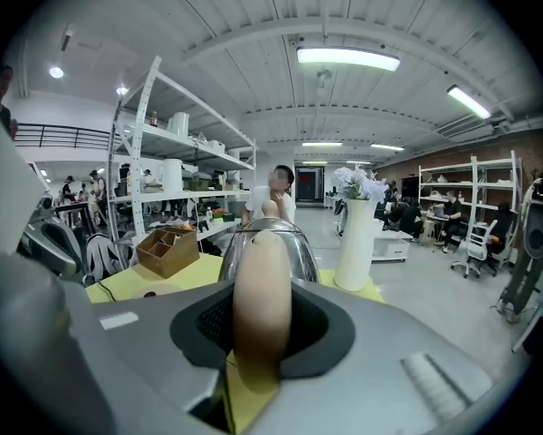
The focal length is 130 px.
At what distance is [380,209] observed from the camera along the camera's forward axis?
2.721 m

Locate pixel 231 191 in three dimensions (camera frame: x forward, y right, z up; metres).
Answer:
(1.600, -0.499, 0.329)

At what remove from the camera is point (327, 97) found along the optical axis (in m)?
1.961

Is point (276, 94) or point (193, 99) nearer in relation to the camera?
point (193, 99)

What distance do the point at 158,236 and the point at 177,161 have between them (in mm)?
637

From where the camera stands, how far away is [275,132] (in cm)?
375.9

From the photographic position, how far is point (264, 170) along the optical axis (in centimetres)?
540.8

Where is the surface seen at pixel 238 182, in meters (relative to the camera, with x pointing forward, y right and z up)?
(2.257, -0.581, 0.621)

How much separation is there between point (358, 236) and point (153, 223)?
2.676 m

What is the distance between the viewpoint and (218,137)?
5.597ft

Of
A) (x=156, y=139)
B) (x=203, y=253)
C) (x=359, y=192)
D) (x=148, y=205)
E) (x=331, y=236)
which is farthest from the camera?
(x=148, y=205)

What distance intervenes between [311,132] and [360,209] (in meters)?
4.439

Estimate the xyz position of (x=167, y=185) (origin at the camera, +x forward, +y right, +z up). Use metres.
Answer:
(0.789, -0.746, 0.223)

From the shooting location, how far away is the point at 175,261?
0.369m

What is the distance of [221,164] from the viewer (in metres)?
1.741

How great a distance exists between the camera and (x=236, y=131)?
1.594 m

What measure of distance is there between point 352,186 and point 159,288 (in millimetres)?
540

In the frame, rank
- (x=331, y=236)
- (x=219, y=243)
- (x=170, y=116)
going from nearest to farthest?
(x=170, y=116) < (x=219, y=243) < (x=331, y=236)

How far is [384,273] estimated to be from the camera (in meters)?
1.403

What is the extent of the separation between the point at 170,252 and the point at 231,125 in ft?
5.531

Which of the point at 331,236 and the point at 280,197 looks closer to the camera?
the point at 280,197

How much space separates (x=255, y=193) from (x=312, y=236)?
2.058m

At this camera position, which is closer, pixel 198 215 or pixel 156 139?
pixel 156 139
